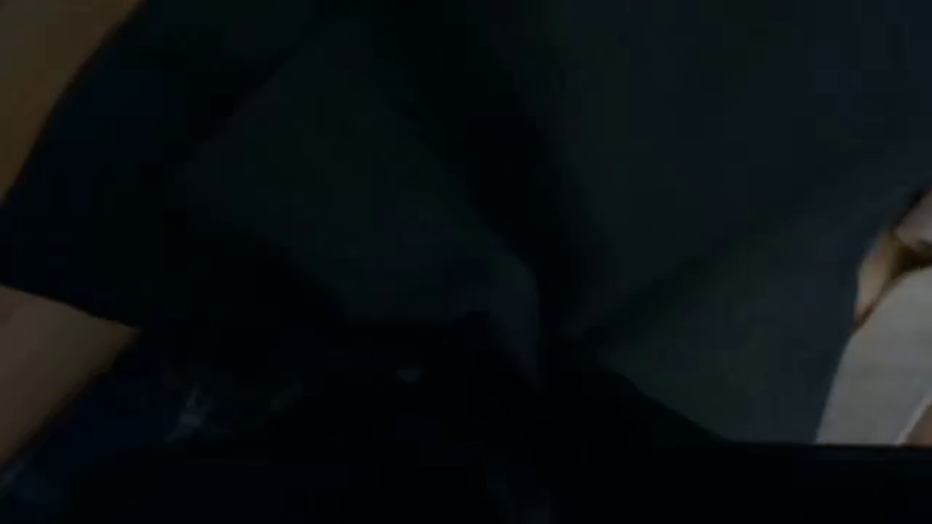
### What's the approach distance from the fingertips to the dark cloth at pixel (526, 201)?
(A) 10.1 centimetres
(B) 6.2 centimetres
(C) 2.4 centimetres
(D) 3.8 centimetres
B

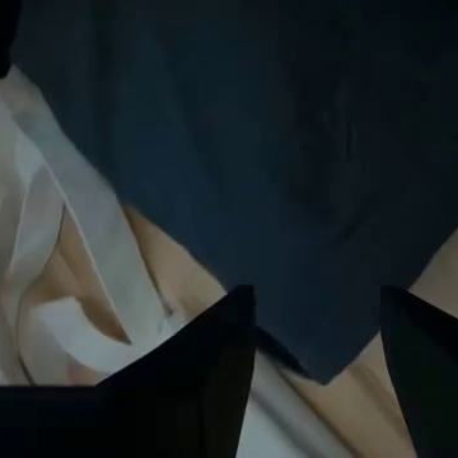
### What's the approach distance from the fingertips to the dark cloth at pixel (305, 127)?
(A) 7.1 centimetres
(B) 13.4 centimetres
B

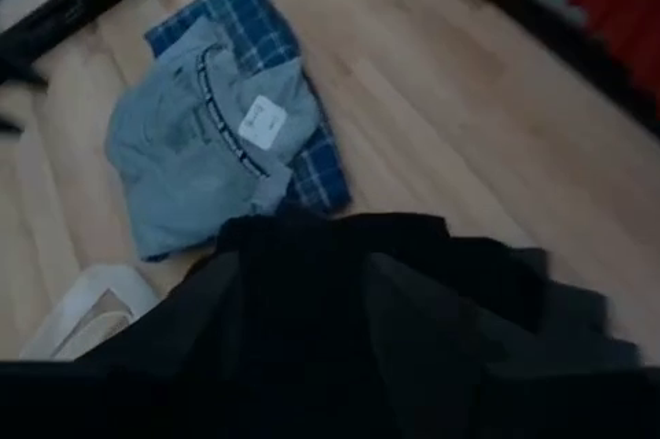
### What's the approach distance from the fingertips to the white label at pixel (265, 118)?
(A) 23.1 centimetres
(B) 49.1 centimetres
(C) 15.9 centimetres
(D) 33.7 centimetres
D

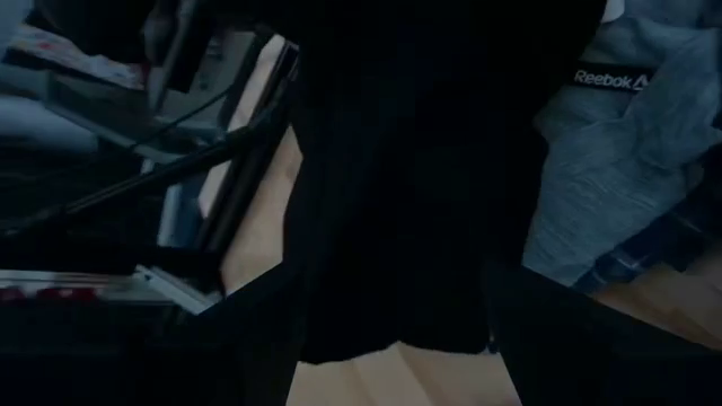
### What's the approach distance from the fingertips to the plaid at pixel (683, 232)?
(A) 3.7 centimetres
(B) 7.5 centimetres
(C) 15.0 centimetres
A

